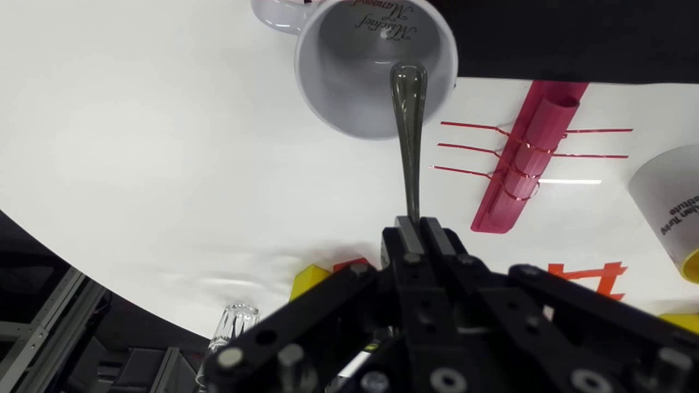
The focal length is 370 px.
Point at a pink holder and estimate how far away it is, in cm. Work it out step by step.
Position in the image: (533, 158)
Edges: (505, 145), (547, 165)
Apparent size = sqrt((547 - 505)^2 + (165 - 145)^2) = 47 px
Actual size ≈ 4.0 cm
Distance = focal length * actual size / apparent size = 370 * 4.0 / 47 = 31.5 cm
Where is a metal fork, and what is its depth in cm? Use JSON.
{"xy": [409, 125], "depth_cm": 18.1}
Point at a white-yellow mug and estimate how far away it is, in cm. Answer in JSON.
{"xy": [666, 202], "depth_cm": 32.5}
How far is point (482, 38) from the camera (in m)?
0.281
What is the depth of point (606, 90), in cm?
30.4
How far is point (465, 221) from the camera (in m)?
0.428
